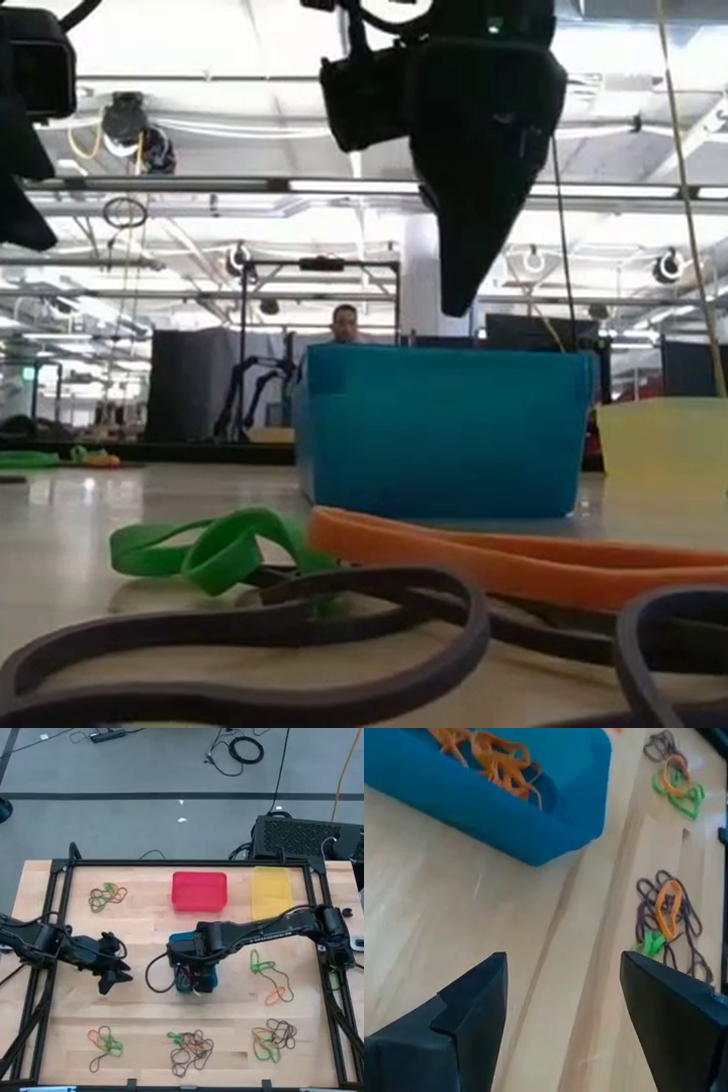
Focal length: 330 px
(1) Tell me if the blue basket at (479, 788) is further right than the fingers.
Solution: No.
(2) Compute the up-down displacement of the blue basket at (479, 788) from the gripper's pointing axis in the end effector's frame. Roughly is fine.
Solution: 0.06 m up.
